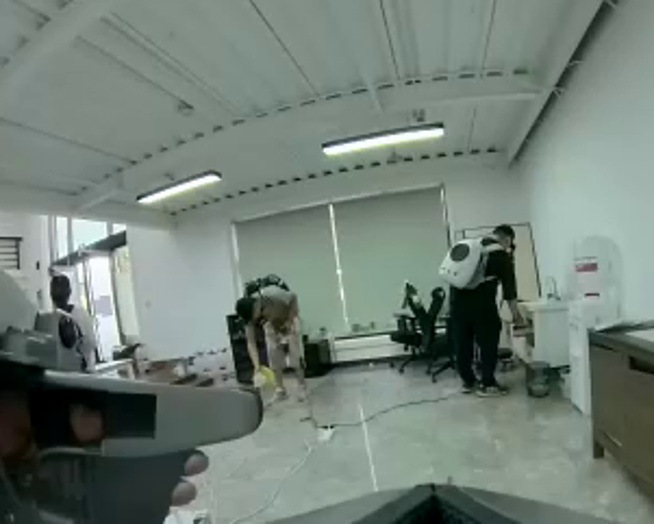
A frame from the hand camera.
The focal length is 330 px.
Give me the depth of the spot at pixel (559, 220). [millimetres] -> 2783 mm
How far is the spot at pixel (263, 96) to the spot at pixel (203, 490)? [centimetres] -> 318.1 cm
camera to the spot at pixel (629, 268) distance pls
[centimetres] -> 153.7 cm
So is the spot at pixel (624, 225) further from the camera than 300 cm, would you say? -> nope
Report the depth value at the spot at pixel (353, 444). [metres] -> 2.212 m
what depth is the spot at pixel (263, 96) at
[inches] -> 120.6 in
